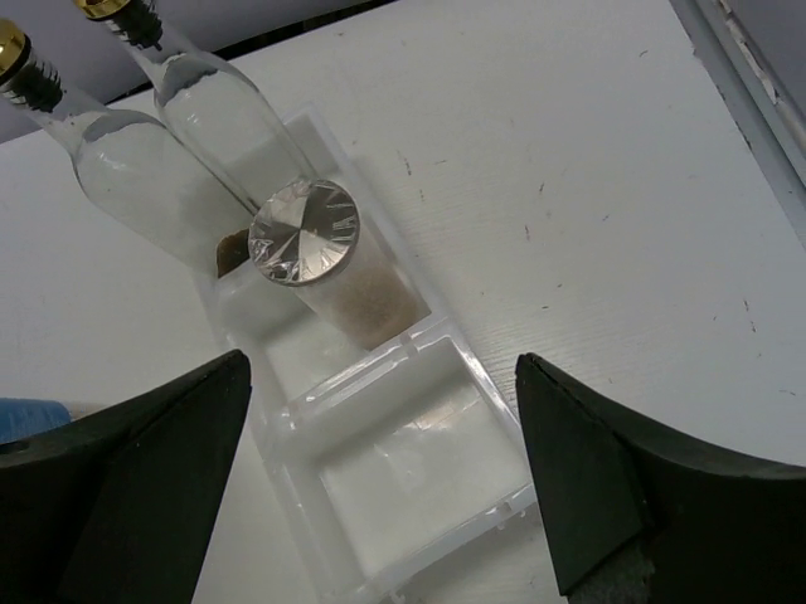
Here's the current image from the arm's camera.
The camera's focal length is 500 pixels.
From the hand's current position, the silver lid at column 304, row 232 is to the left.
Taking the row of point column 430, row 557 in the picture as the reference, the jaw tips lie above it.
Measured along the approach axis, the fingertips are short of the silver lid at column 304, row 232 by 0.132 metres.
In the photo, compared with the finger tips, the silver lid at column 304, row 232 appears higher.
